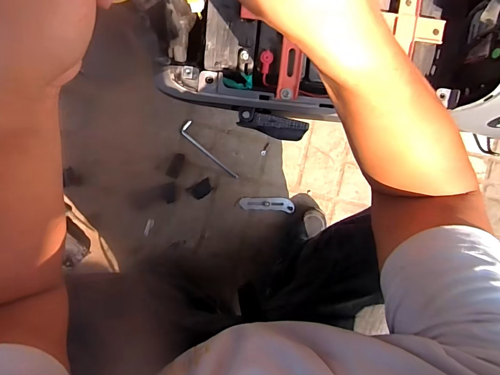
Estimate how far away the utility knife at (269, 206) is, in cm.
76.9
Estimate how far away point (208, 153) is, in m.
0.750
